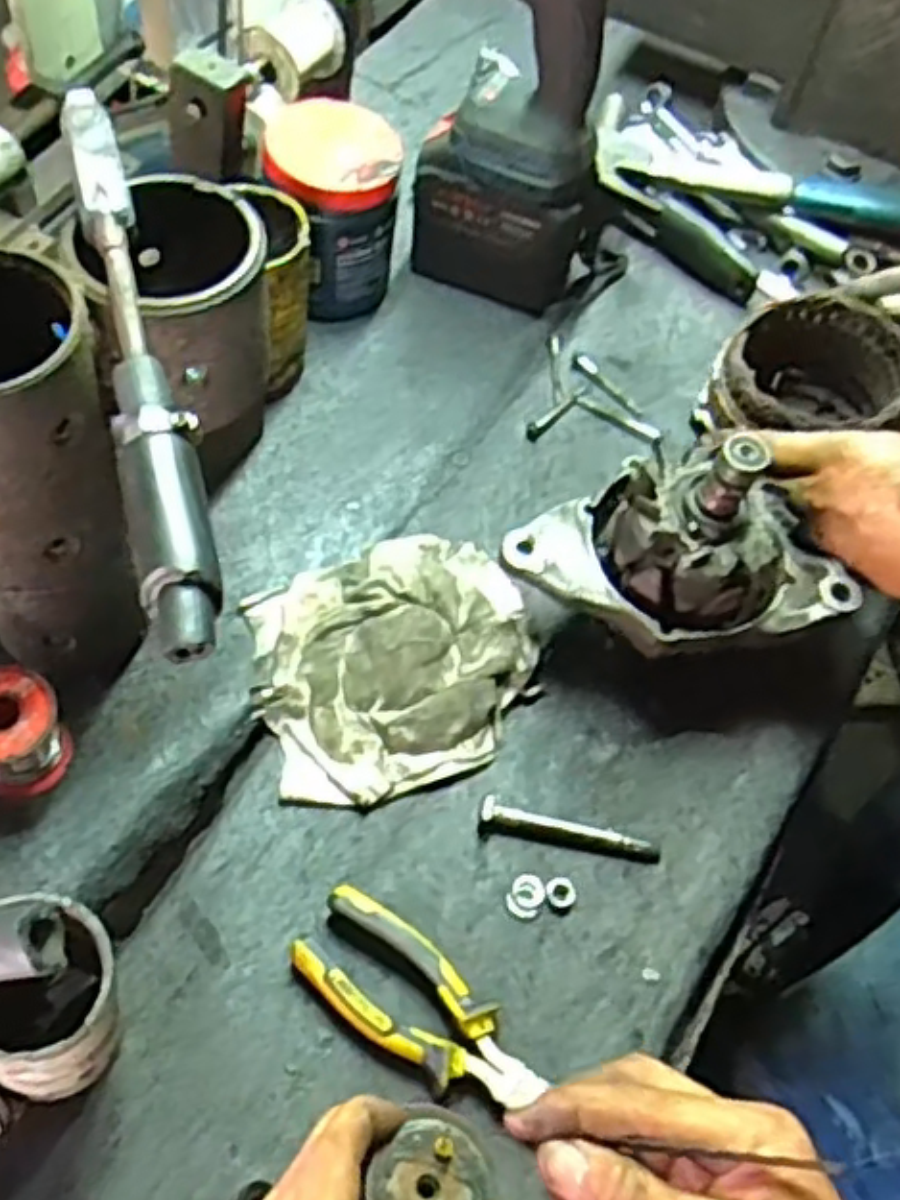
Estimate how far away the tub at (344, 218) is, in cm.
73.4
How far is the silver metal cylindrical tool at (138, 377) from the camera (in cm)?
42.2
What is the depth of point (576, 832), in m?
0.578
